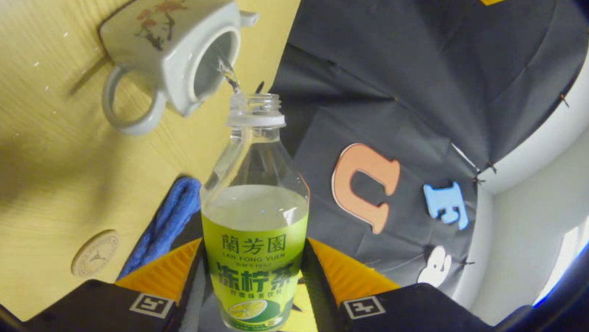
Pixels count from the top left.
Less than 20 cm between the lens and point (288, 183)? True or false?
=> true
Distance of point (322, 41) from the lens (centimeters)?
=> 82.5
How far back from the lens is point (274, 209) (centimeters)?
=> 10.3
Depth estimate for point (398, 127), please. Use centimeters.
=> 98.9
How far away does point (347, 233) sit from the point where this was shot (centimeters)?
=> 74.7
